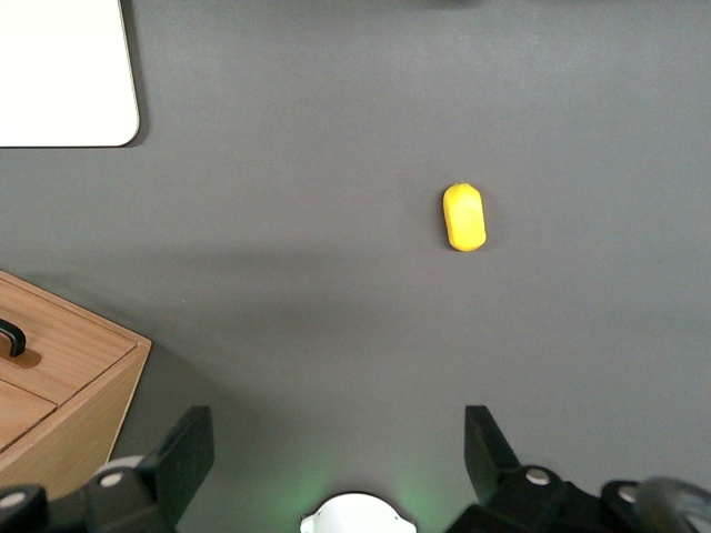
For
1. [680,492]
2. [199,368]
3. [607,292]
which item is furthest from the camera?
[199,368]

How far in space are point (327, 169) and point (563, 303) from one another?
35.5cm

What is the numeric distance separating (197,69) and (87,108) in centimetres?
14.8

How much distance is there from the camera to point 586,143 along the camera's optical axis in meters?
0.50

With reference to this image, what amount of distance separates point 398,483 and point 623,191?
530 millimetres

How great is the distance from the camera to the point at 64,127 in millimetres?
525

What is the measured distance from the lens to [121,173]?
0.54 meters

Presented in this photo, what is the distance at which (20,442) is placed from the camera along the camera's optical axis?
0.41m

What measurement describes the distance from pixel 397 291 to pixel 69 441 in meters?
0.43

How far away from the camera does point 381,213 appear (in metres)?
0.54

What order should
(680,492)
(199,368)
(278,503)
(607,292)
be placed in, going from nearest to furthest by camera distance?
(680,492)
(607,292)
(199,368)
(278,503)

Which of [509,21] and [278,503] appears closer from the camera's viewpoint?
[509,21]

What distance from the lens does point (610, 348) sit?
0.58 m

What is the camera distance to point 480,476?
0.12 m

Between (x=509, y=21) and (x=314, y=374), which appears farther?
(x=314, y=374)

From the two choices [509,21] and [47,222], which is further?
[47,222]

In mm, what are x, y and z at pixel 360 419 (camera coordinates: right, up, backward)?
(0, -227, -639)

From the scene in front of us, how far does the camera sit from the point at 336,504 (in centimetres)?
67.1

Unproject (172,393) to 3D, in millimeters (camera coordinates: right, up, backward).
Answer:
(-284, -192, -644)

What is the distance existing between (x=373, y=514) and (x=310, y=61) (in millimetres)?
648

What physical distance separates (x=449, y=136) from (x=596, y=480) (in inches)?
22.33

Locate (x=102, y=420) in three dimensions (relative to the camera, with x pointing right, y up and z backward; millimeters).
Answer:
(-342, -204, -563)

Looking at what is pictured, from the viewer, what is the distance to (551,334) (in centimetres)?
57.9
